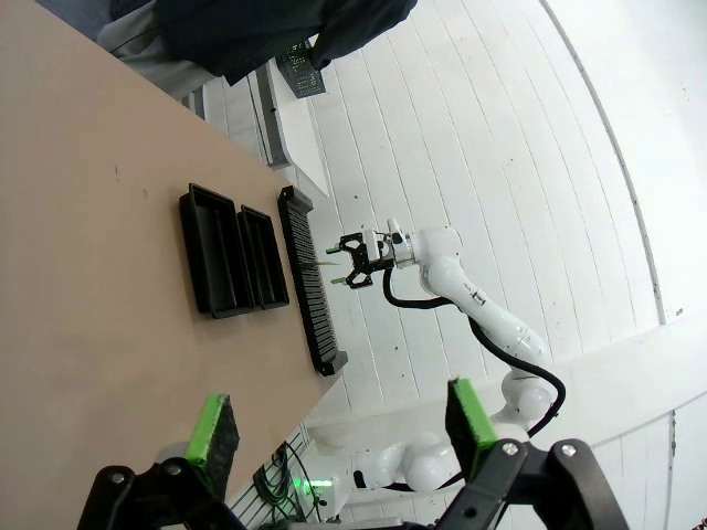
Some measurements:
Operator: Find the distance between the spot at pixel (x=562, y=158) and the camera. [m]
Robot: Estimated at 1.96 m.
Operator: Depth reading at the spot at pixel (x=561, y=330), in m?
Robot: Roughly 1.91 m.
Operator: Which is at a greater distance from the camera, the spot at pixel (x=296, y=293) or the spot at pixel (x=433, y=141)?
Robot: The spot at pixel (x=433, y=141) sits farther back.
Operator: Camera distance of the spot at pixel (x=46, y=462), in m?
Robot: I'd estimate 0.21 m.
